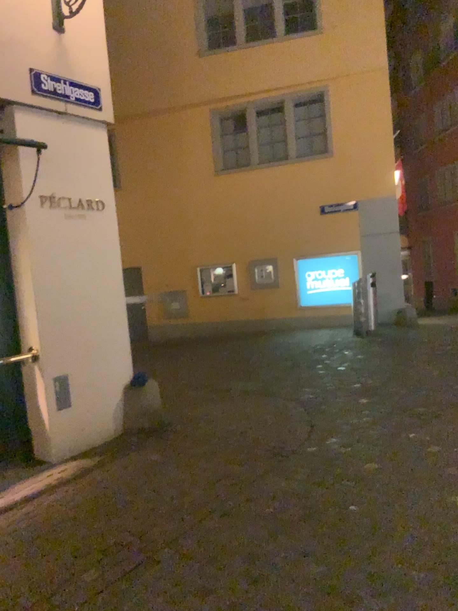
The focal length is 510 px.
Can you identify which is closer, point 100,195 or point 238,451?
point 238,451

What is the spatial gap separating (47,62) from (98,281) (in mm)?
1971

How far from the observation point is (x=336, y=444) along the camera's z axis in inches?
165

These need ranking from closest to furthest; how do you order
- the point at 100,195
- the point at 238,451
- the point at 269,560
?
the point at 269,560
the point at 238,451
the point at 100,195

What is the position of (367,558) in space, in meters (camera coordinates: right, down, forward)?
(0.70, 1.30, 2.56)

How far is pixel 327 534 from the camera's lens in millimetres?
2820

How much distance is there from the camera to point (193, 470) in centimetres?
397

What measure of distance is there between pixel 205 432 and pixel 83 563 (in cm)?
209

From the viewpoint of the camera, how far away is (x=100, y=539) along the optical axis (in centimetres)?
306

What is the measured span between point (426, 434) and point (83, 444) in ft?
9.79

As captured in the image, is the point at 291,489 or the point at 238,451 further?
the point at 238,451

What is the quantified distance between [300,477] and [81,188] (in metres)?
3.16

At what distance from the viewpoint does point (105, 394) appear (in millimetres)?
4887

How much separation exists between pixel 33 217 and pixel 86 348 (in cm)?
127

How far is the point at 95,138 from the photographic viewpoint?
4.91 metres

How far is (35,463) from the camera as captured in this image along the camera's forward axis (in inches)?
170

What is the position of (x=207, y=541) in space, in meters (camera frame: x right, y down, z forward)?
(-0.12, 1.37, 2.90)

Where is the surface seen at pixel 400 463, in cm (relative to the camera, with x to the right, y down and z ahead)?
(124, 117, 366)

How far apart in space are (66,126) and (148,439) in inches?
116

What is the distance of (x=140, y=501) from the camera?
3.50 meters

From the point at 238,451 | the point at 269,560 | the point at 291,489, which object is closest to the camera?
the point at 269,560

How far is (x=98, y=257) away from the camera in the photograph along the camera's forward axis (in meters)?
4.88
